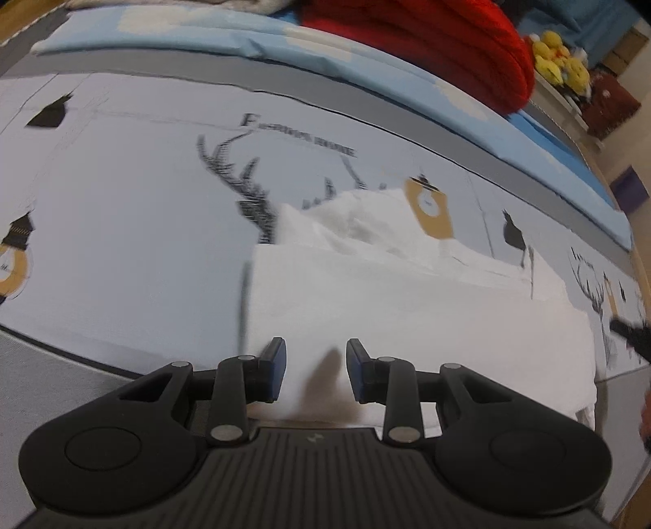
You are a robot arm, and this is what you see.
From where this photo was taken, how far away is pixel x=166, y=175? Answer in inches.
Roughly 8.8in
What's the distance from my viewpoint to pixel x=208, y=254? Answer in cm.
Roughly 20.8cm
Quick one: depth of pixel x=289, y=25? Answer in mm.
Roughly 383mm
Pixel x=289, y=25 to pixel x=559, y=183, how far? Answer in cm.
Roughly 67.5cm
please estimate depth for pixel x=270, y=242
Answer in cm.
Roughly 22.8cm
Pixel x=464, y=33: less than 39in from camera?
Yes
